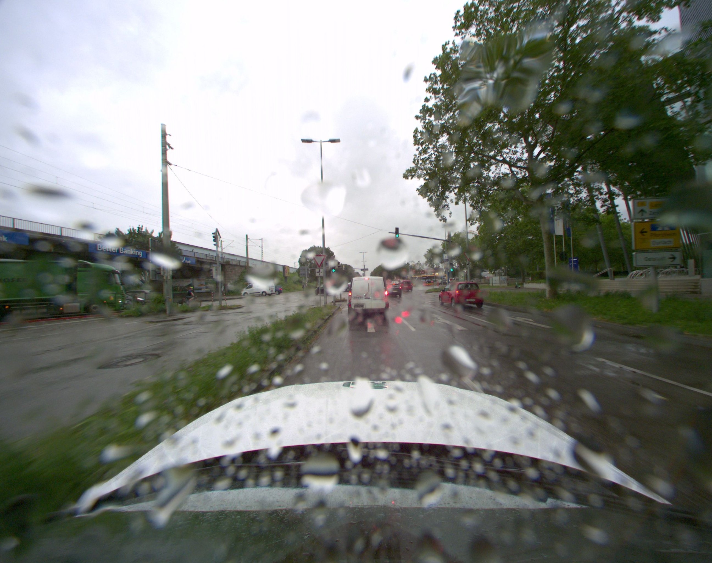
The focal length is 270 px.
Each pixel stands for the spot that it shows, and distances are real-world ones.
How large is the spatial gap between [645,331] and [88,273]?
96.7 ft

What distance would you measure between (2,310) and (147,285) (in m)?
38.1

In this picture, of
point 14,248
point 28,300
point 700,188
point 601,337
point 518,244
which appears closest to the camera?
point 601,337

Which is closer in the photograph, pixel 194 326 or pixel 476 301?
pixel 476 301

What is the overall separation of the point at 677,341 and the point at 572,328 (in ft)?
6.68

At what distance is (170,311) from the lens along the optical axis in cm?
1803

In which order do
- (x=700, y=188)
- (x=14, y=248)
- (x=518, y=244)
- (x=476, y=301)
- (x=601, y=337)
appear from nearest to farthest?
(x=601, y=337) → (x=700, y=188) → (x=476, y=301) → (x=14, y=248) → (x=518, y=244)

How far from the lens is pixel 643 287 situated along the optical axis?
18412mm

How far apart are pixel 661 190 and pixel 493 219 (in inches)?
1373

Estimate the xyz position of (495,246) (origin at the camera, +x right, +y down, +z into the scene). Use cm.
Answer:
(2341, -576, 4631)

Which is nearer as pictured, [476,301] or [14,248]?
[476,301]

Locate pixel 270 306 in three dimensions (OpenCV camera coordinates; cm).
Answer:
(-700, 199, 2062)

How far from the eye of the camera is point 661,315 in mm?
7852

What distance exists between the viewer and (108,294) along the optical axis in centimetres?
1944

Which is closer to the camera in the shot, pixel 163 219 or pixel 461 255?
pixel 163 219

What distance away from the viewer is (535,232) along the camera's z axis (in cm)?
4183

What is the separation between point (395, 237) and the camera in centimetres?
2264

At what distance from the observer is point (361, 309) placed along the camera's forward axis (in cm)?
1066

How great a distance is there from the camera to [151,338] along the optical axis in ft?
29.9

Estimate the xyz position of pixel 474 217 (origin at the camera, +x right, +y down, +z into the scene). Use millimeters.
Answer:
(8106, -4389, 19085)

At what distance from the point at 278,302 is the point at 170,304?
26.4 feet

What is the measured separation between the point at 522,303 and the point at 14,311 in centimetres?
3035

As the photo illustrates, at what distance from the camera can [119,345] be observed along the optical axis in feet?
26.8
